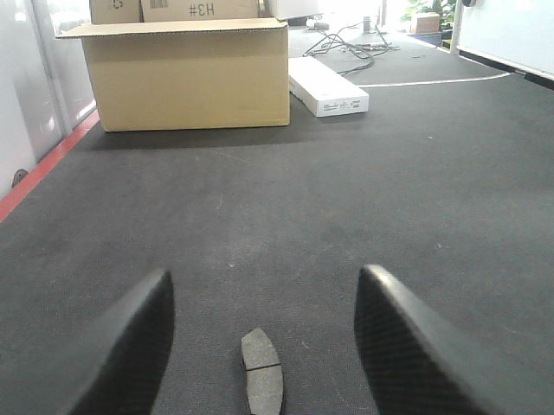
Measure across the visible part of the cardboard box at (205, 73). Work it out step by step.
Actual size ≈ 44.8 cm
Edges: (90, 78), (287, 71)
Apparent size = √((287 − 90)² + (78 − 71)²) = 197 px
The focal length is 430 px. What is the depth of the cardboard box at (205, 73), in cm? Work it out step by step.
Distance = focal length × actual size / apparent size = 430 × 44.8 / 197 = 97.8 cm
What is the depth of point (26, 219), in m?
0.683
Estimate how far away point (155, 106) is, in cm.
101.0
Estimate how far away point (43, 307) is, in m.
0.497
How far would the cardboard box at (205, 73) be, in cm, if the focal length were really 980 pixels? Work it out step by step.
Distance = focal length × actual size / apparent size = 980 × 44.8 / 197 = 222.9 cm
